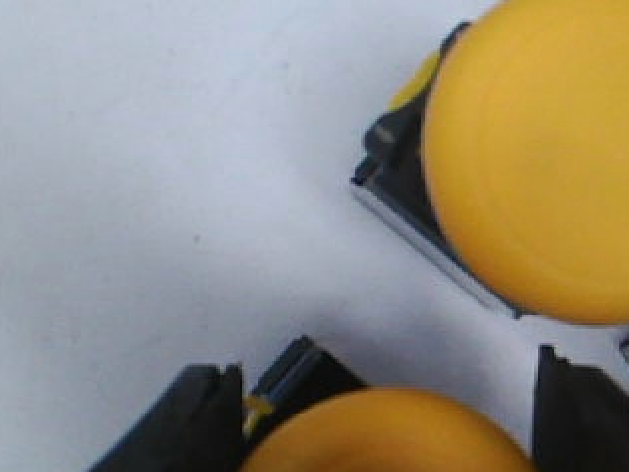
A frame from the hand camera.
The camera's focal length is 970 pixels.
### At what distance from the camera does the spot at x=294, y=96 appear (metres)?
Approx. 0.176 metres

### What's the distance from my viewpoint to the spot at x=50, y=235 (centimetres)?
Approx. 17.3 centimetres

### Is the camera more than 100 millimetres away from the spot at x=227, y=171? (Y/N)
Y

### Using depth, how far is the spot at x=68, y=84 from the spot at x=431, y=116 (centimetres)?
Approx. 9.1 centimetres

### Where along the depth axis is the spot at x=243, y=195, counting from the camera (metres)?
Approx. 0.175 metres

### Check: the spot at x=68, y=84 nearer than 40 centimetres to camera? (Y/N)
Y

